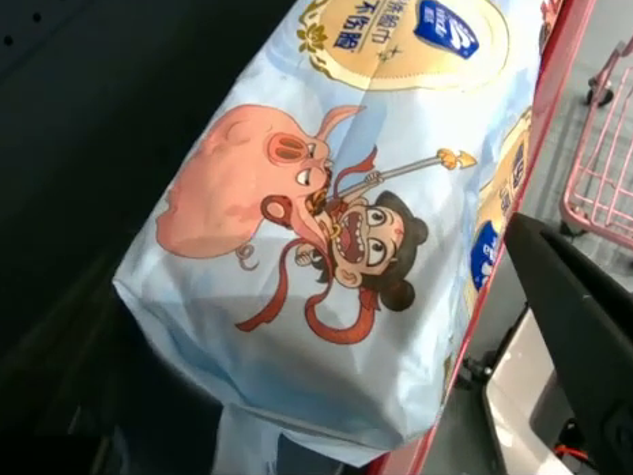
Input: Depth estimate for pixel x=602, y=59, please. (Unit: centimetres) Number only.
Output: 146.2
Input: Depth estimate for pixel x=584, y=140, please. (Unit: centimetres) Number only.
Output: 131.8
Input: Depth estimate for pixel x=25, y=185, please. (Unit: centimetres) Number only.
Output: 24.7
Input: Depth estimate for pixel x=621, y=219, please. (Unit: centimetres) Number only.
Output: 119.4
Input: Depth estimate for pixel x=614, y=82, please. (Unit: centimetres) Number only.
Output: 141.4
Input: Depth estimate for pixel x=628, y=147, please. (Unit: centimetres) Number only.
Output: 131.4
